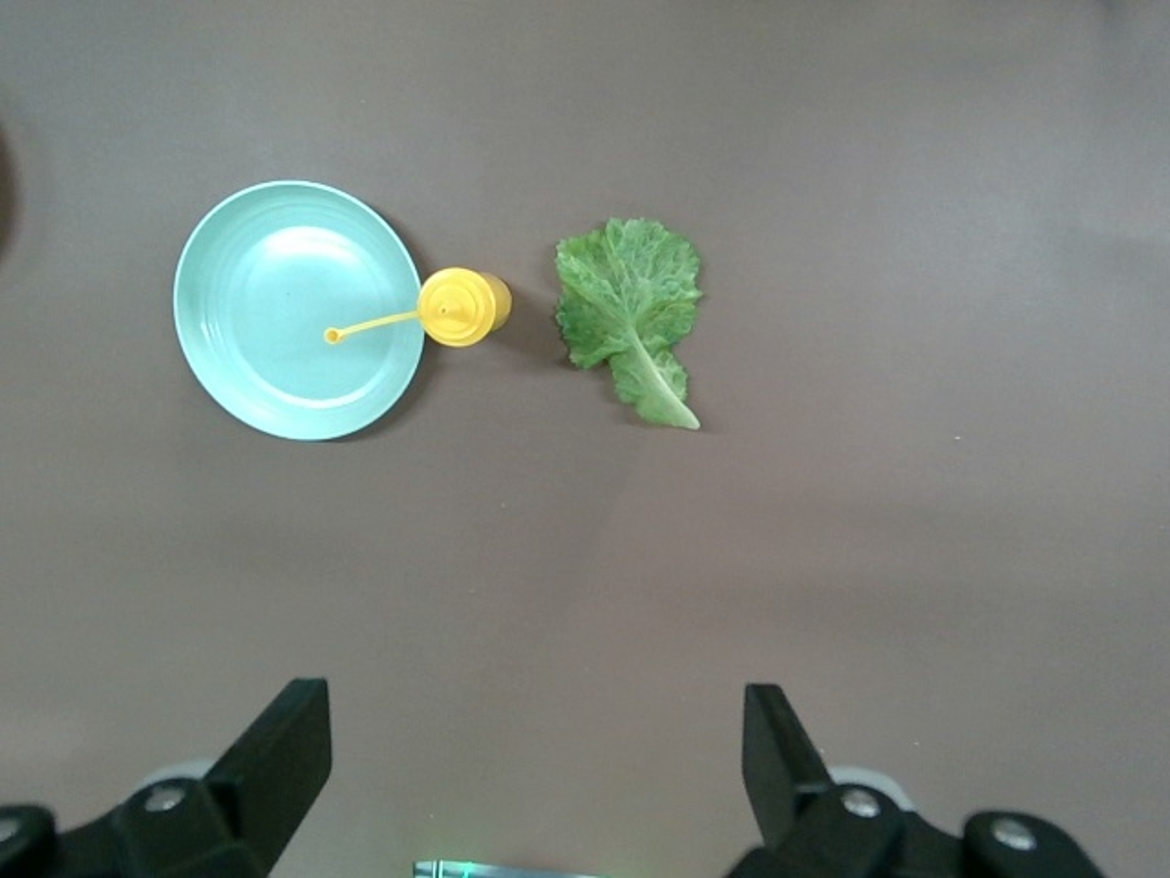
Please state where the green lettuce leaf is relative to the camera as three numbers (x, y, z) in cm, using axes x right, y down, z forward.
(3.2, -11.4, 54.4)
